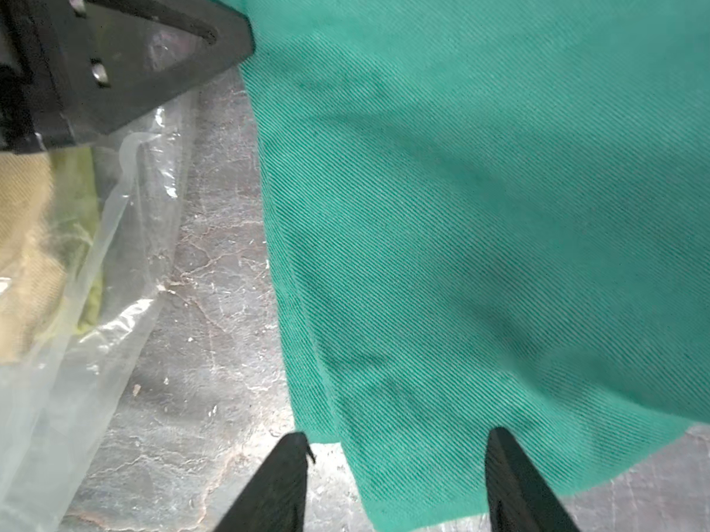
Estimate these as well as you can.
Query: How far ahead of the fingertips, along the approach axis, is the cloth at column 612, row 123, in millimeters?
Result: 91 mm
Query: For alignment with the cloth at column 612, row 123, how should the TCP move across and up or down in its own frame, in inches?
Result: right: 3.2 in, up: 2.3 in
